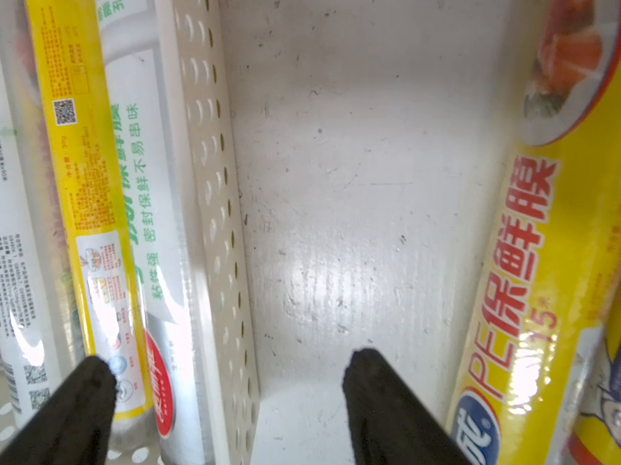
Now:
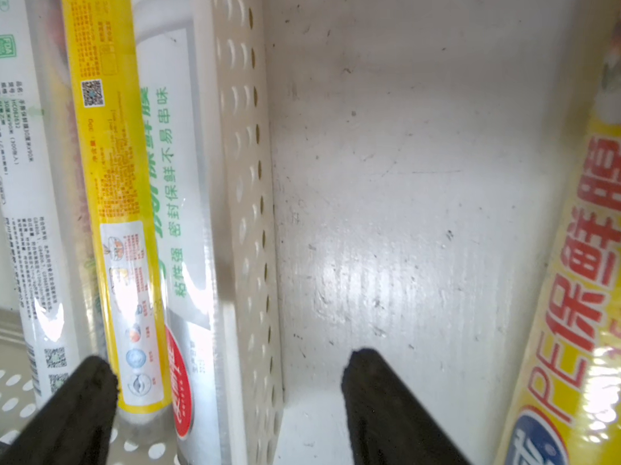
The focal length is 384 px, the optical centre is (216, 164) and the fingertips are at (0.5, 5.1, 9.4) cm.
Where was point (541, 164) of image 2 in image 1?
[477, 178]
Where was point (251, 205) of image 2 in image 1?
[219, 208]
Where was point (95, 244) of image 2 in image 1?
[72, 257]
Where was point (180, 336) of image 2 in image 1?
[159, 337]
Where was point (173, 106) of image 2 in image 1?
[143, 120]
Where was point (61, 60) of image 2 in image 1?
[31, 82]
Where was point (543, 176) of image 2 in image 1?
[479, 188]
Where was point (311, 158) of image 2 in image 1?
[281, 170]
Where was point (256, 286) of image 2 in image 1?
[228, 282]
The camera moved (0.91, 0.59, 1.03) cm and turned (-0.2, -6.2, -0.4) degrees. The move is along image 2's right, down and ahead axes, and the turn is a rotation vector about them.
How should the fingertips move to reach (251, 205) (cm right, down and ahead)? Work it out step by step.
Match in image 1: (219, 208)
Lens distortion: small
Without the rotation = (219, 208) rotated by (0.2, 6.2, 0.4) degrees = (260, 207)
Shift in x = 260 - 251 = 9 px, too small to triangulate
Depth ≈ 14.5 cm
Right of the camera = (x - centre x) * depth / focal length = (251 - 216) * 14.5 / 384 = 1.3 cm
Down from the camera = (y - centre y) * depth / focal length = (205 - 164) * 14.5 / 384 = 1.5 cm
Offset = (right, down, depth) - fingertips = (1.3, 1.5, 14.5) - (0.5, 5.1, 9.4) = (0.8, -3.6, 5.1) cm
Would closing now pinch that exact spot? no
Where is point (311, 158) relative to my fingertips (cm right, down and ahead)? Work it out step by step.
Match in image 1: (281, 170)
Lens distortion: small
Without the rotation = (281, 170) rotated by (0.2, 6.2, 0.4) degrees = (325, 169)
Shift in x = 325 - 311 = 14 px
Pixels from centre = 325 - 216 = 109 px
Depth = (focal length * move right - pixels from centre * move ahead) / shift = (384 * 0.91 - 109 * 1.03) / 14 = (349.44 - 112.27) / 14 = 237.17 / 14 = 16.9 cm
Right of the camera = (x - centre x) * depth / focal length = (311 - 216) * 16.9 / 384 = 4.2 cm
Down from the camera = (y - centre y) * depth / focal length = (158 - 164) * 16.9 / 384 = -0.3 cm
Offset = (right, down, depth) - fingertips = (4.2, -0.3, 16.9) - (0.5, 5.1, 9.4) = (3.7, -5.4, 7.5) cm
Would closing now pinch that exact spot? no
